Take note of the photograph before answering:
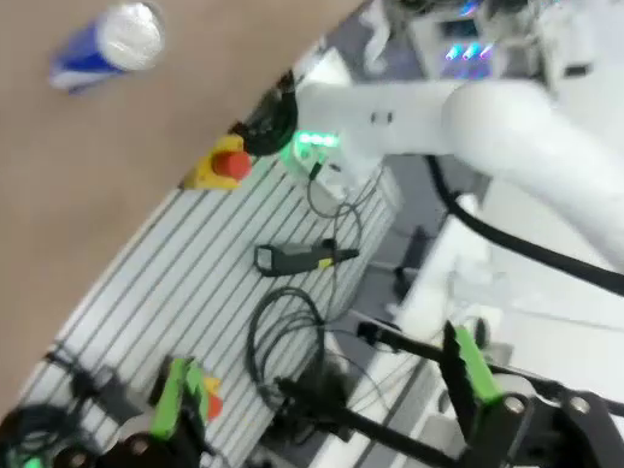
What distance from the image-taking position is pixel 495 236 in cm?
51.4

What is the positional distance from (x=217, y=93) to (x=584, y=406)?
0.45 meters

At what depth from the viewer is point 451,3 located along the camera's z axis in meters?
2.31

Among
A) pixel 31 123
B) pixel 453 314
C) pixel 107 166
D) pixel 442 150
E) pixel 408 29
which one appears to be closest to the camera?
pixel 31 123

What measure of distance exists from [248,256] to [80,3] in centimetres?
47.1

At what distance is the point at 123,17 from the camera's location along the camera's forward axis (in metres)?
0.24

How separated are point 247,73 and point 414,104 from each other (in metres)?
0.25

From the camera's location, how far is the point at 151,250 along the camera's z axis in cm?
57.5

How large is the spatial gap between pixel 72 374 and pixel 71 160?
12.26 inches

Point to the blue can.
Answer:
[106, 46]

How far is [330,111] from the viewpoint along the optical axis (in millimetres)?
682

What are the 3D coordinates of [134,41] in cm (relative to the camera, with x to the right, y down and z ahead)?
(-11.6, -12.7, 25.1)

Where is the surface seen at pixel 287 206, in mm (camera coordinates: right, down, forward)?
(-43, -48, 752)

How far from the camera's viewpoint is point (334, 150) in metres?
0.71

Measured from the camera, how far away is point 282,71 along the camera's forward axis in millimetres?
525

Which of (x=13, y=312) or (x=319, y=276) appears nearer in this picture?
(x=13, y=312)

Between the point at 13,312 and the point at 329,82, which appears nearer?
the point at 13,312

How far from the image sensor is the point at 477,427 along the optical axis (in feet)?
0.32
